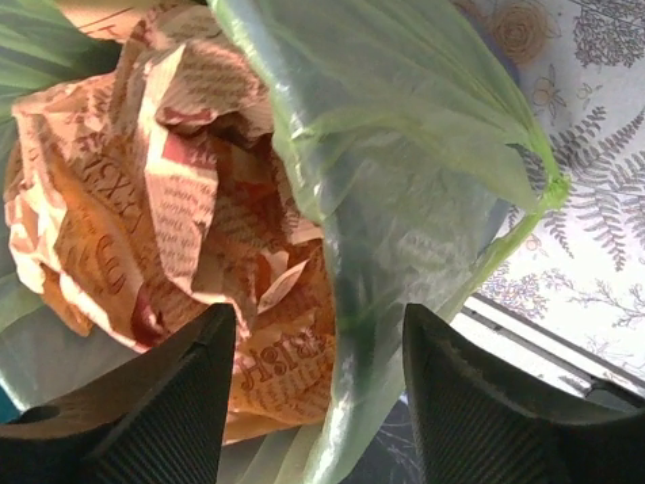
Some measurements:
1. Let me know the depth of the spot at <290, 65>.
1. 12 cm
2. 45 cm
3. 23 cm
1. 12 cm
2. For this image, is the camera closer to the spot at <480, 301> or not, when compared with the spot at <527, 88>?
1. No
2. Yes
1. No
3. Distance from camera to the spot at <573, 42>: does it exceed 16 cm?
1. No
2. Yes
2. Yes
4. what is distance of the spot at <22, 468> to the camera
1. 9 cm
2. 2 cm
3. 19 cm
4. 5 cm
4. 5 cm
